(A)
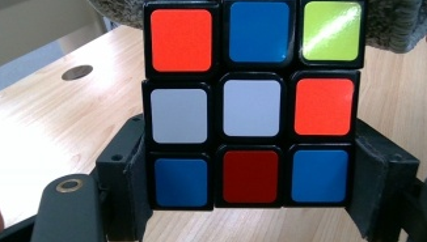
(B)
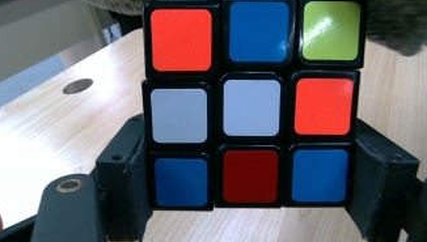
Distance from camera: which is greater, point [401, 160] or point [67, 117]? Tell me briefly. Point [67, 117] sits farther back.
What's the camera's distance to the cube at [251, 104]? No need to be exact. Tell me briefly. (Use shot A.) Around 80 mm.
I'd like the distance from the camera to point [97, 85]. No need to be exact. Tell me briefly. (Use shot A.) I'd say 406 mm.
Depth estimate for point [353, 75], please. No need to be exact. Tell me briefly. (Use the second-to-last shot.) Looks like 78 mm.
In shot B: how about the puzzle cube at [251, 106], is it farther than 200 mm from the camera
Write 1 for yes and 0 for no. 0
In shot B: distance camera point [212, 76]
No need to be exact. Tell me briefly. I'd estimate 80 mm.
